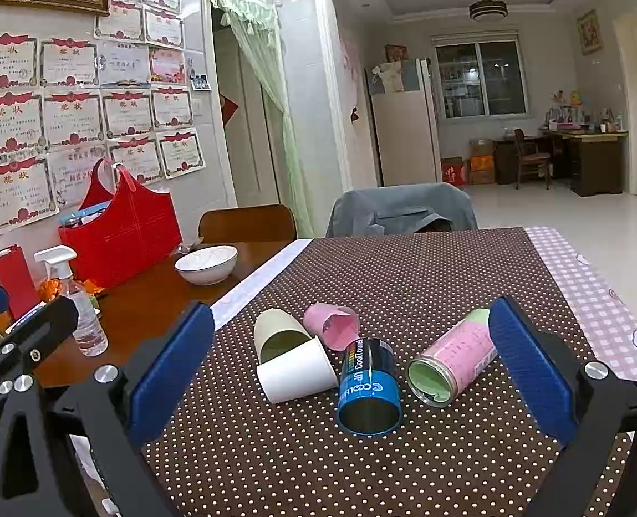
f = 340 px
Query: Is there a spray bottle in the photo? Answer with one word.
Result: Yes
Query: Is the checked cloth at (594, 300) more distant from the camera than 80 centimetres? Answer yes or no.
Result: no
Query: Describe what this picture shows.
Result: A two-fingered gripper with blue pads is held over a table in a home, where several cups and can-like containers lie on a dotted cloth, with certificates on the wall and another room behind.
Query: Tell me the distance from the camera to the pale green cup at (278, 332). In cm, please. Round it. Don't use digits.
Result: forty-four centimetres
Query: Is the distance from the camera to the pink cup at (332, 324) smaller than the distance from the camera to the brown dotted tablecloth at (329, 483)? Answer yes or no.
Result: no
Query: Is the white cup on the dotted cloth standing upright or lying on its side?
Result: It is lying on its side.
